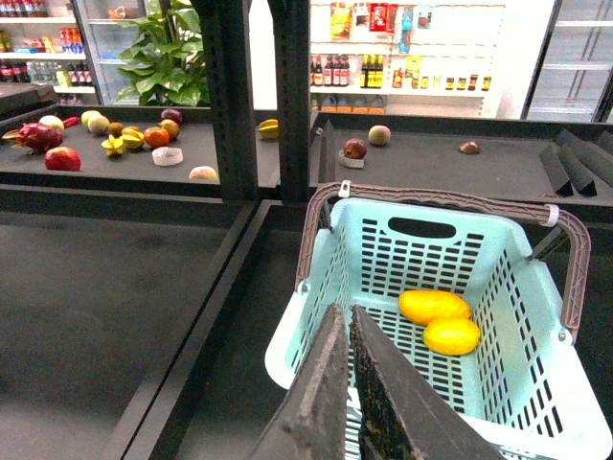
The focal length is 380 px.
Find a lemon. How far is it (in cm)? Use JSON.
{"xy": [452, 335], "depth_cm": 58.1}
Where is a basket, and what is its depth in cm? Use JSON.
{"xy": [420, 254], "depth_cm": 64.8}
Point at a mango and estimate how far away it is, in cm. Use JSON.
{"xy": [435, 307], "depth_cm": 62.3}
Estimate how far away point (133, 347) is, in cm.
61.8
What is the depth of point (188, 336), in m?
0.57
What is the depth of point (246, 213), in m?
0.88
